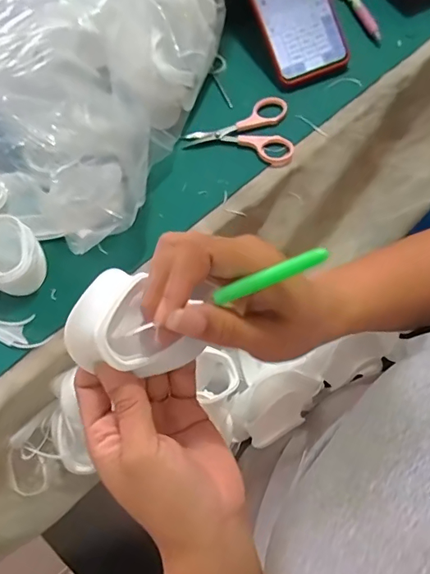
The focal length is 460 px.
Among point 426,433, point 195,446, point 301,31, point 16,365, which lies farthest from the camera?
point 301,31

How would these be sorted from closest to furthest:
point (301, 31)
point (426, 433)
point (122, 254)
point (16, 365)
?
1. point (426, 433)
2. point (16, 365)
3. point (122, 254)
4. point (301, 31)

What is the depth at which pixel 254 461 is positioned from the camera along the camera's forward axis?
1.347 feet

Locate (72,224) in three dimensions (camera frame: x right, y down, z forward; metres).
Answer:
(-0.129, -0.055, 0.429)

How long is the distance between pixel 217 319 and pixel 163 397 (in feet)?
0.258

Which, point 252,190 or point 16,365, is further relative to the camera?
point 252,190

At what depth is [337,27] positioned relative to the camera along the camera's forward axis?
493 millimetres

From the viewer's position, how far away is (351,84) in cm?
49.3

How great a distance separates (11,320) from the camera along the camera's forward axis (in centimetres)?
41.7

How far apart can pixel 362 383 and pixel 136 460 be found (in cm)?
24.4

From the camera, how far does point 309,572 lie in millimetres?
227

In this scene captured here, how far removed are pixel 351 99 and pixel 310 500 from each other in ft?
1.328

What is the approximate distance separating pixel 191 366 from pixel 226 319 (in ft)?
0.198

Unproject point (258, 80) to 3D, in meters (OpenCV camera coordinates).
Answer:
(0.046, -0.215, 0.500)

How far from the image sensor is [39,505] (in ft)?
1.448

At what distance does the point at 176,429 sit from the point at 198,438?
0.047 feet

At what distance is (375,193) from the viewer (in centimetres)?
55.2

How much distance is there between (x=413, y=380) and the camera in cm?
28.0

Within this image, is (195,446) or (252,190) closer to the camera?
(195,446)

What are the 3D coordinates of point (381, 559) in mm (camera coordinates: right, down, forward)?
(77, 125, 203)

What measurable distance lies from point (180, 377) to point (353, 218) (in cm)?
34.8

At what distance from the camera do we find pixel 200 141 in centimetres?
47.7

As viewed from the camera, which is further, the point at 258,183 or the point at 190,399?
the point at 258,183
